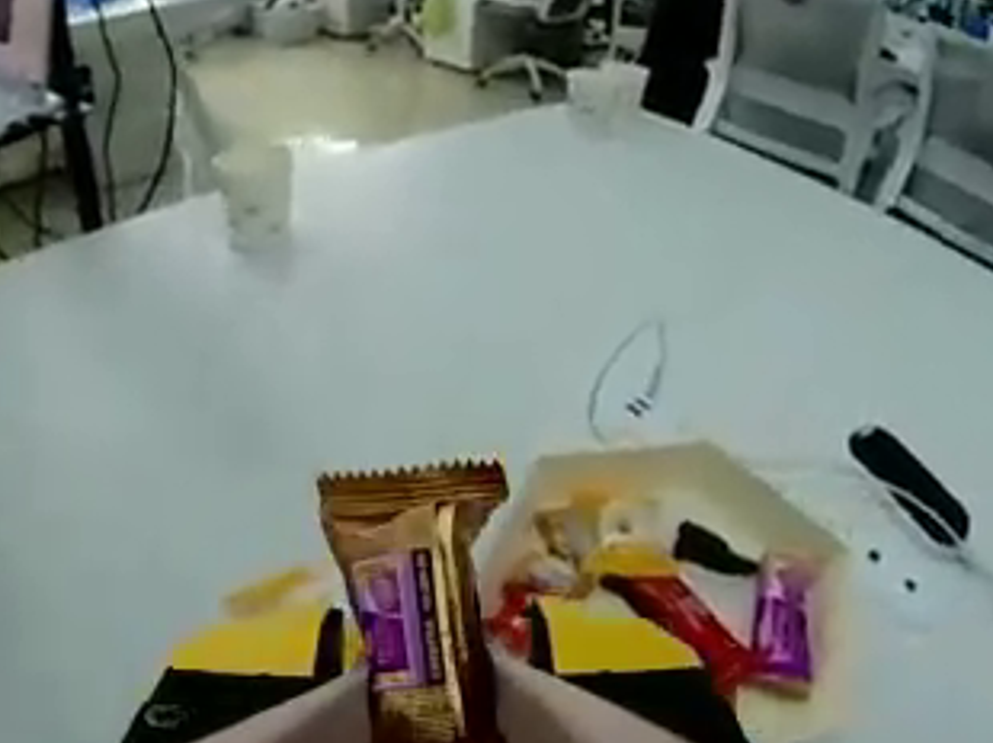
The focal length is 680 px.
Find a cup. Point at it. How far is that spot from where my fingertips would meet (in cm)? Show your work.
Where the fingertips would meet: at (492, 562), depth ≈ 12.8 cm
Cup: at (254, 177), depth ≈ 56.9 cm
Forward = object depth − fingertip depth = 56.9 − 12.8 = 44.1 cm
Right of the fingertips ≈ -16.9 cm
Down from the fingertips ≈ -14.9 cm
Total distance = √(forward² + right² + down²) = √(44.1² + (-16.9)² + (-14.9)²) = 49.5 cm
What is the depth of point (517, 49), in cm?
381.7
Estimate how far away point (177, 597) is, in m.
0.31
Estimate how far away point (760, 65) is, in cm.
163.1
